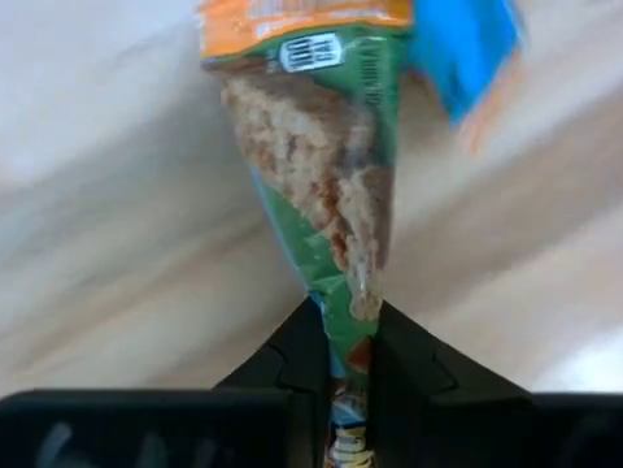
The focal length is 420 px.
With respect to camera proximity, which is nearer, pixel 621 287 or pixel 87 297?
pixel 87 297

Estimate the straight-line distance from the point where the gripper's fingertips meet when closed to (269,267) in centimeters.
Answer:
2.4

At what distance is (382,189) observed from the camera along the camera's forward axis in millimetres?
70

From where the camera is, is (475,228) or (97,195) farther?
(475,228)

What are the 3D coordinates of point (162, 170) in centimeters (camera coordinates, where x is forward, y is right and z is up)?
(10.2, -3.6, 1.5)

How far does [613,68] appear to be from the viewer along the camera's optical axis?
12.0 centimetres

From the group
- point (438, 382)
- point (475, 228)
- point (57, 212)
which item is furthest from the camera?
point (475, 228)

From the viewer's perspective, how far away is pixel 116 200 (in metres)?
0.101

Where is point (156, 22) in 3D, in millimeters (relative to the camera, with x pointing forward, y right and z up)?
(93, -35, 47)

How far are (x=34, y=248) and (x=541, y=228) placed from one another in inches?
5.52

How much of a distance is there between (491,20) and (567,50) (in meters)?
0.054

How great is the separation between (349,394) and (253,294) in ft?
0.147

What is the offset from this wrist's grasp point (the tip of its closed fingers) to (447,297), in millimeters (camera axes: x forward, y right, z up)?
(18, 32, 1)

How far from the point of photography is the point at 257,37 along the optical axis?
6.9 cm

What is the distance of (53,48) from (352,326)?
0.087m

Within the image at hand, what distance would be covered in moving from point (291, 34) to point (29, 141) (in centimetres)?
6.7

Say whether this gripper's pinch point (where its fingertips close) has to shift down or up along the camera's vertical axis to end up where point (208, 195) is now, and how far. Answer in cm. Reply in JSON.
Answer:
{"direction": "up", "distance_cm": 3.0}

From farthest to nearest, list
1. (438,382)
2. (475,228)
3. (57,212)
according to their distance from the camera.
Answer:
(475,228), (57,212), (438,382)

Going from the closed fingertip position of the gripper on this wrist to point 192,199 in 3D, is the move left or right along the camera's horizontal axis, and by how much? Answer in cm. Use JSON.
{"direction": "left", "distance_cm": 3.9}

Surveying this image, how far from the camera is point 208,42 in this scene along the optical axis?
0.071m

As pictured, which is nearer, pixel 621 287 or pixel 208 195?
pixel 208 195

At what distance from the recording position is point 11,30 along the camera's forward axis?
0.289 feet

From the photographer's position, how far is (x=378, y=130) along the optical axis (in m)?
0.070

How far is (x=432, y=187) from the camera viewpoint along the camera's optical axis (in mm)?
117

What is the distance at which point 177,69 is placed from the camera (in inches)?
3.81

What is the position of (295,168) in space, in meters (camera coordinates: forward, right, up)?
(0.068, -0.003, 0.011)

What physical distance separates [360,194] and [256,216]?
47 mm
